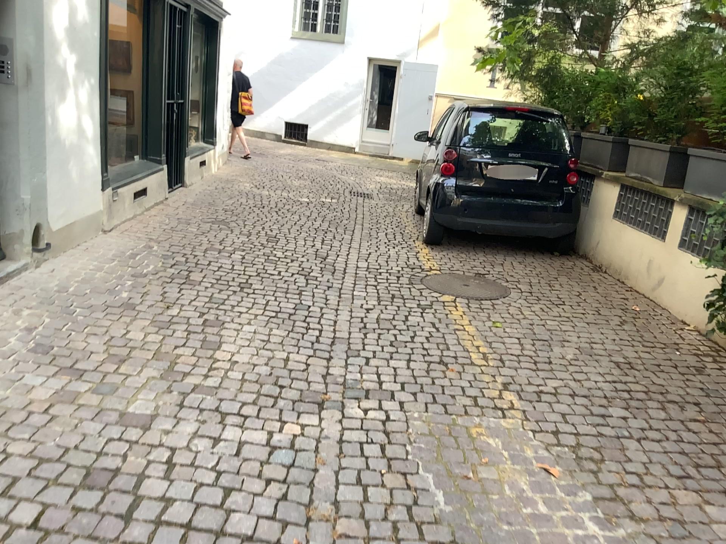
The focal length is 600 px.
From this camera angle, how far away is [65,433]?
2336mm

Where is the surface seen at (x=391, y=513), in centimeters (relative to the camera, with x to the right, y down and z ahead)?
(12, 86, 215)

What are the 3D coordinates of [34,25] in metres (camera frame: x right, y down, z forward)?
(-1.99, -1.52, 3.71)

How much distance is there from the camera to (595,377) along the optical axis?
3.43 m

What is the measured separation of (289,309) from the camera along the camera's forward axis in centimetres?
406

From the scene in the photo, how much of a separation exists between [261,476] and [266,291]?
2.18 metres

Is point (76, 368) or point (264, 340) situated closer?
point (76, 368)

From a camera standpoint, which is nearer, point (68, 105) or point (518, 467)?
point (518, 467)

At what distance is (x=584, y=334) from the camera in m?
4.12

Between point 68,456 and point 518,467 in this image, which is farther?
point 518,467

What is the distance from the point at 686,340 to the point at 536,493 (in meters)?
2.48

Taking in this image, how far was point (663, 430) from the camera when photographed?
2.89 m

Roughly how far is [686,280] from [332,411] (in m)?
3.33

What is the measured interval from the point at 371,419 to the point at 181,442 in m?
0.85

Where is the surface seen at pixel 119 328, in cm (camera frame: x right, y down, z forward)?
(-133, 31, 336)

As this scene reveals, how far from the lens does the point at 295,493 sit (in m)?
2.20

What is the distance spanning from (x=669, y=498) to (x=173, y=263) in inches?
143

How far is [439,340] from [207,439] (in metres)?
1.78

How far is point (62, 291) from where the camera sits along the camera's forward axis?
3764 millimetres

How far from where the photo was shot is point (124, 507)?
6.53 feet

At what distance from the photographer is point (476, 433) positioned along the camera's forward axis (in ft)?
8.95

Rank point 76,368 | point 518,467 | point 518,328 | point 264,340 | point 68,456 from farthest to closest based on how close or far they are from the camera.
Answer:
point 518,328 → point 264,340 → point 76,368 → point 518,467 → point 68,456

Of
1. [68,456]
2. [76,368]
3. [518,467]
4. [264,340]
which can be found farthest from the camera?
[264,340]
